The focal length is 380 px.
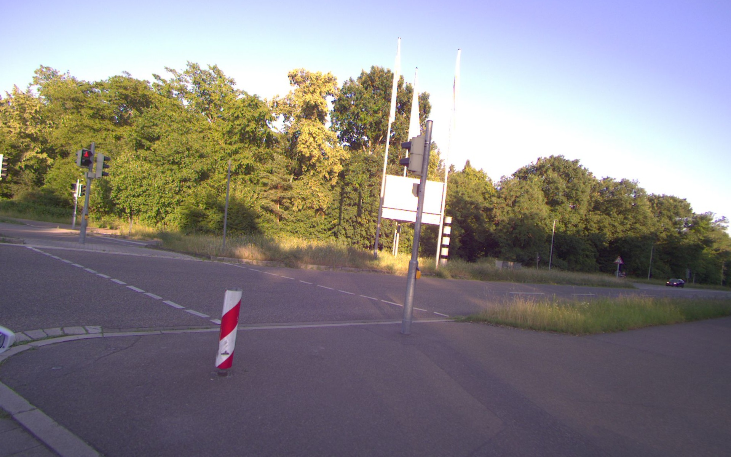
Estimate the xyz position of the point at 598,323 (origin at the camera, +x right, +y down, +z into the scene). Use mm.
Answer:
(5369, 1896, 8707)

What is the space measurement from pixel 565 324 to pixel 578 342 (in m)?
1.09

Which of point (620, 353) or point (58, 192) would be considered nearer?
point (620, 353)

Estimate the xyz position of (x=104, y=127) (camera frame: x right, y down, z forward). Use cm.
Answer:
(-2696, -1097, 3848)

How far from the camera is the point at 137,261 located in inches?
417

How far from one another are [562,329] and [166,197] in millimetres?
34068

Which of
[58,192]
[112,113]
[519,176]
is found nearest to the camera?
[58,192]

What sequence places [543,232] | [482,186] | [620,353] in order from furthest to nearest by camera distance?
[482,186], [543,232], [620,353]

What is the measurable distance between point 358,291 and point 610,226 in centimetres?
7697

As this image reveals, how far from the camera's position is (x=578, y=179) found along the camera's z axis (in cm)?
7081

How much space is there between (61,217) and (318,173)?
23.4 metres

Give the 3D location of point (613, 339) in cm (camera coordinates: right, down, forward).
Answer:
(520, 205, 795)

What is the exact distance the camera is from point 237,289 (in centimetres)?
851

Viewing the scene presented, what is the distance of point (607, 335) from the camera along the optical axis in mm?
8323

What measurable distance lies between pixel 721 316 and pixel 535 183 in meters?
48.7

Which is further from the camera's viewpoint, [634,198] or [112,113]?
[634,198]

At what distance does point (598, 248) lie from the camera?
2857 inches

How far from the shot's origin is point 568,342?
7231 mm

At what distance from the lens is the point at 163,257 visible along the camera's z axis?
12.5m

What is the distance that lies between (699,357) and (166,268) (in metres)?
12.1

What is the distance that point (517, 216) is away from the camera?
6264 cm

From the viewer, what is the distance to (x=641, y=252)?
255 feet

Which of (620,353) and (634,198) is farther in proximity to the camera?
(634,198)
